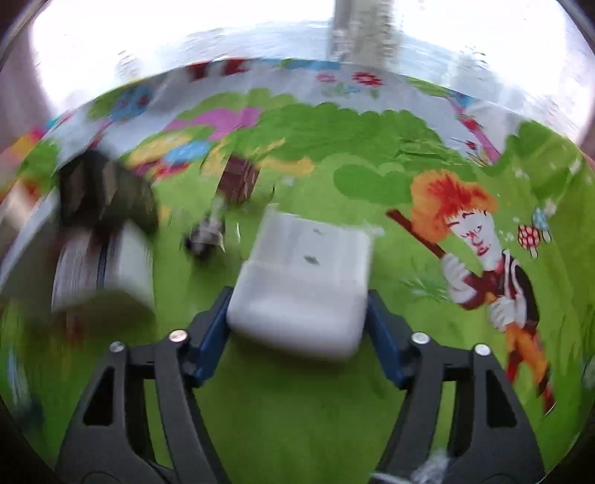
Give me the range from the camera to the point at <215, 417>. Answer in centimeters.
8.2
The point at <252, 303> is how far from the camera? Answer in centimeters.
9.5
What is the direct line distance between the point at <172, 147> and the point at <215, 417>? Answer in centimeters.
26.3
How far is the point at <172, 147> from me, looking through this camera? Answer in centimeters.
22.5
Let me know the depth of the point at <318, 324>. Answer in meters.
0.091
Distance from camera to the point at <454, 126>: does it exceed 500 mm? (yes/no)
no
